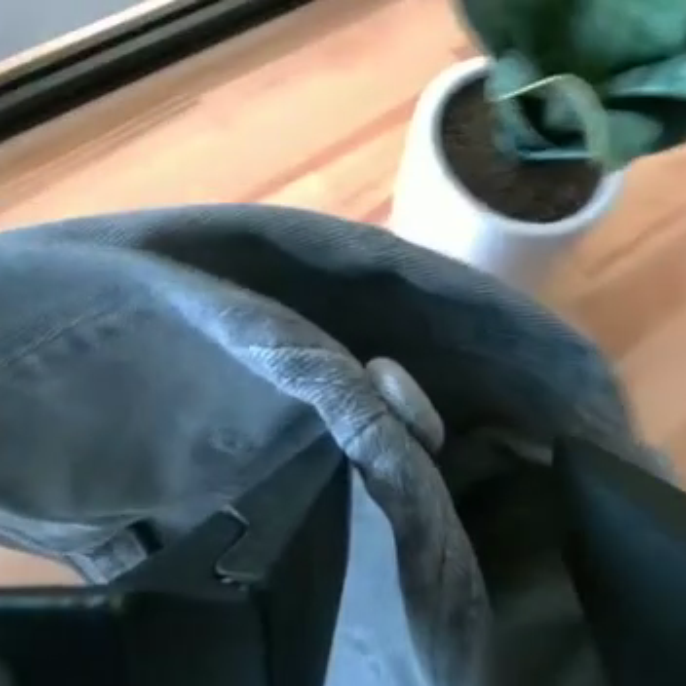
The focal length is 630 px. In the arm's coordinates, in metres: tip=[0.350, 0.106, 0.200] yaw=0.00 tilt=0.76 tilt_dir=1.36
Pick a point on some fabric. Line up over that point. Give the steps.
Fabric: at (57, 379)
Going straight down, the gripper lands at: (351, 557)
Gap right in the picture ≈ -0.076 m
Gap up in the picture ≈ 0.018 m
Picture right, in the arm's axes = (cos(yaw), sin(yaw)) = (cos(0.00), sin(0.00)) = (1.000, 0.000)
Picture up, in the arm's axes = (-sin(yaw), cos(yaw)) = (0.000, 1.000)
Move = gap right × picture right + gap up × picture up = -0.076 × (1.000, 0.000) + 0.018 × (0.000, 1.000) = (-0.076, 0.018) m
New position = tip + move = (0.350, 0.106) + (-0.076, 0.018) = (0.274, 0.124) m
Distance to move = √((-0.076)² + 0.018²) = 0.078 m
Lined up already (within 0.02 m)? 0.078 ≥ 0.02, so no
